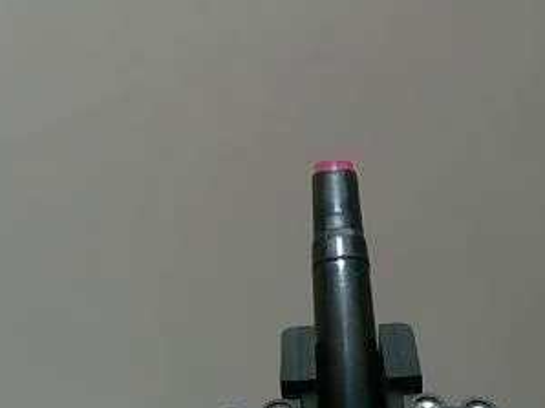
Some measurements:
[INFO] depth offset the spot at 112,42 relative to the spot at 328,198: 218 millimeters.
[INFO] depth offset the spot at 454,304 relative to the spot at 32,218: -110 millimeters.
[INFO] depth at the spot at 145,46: 378 millimeters.
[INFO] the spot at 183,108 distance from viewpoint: 372 millimeters.
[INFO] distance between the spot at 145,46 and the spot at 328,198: 239 millimeters.
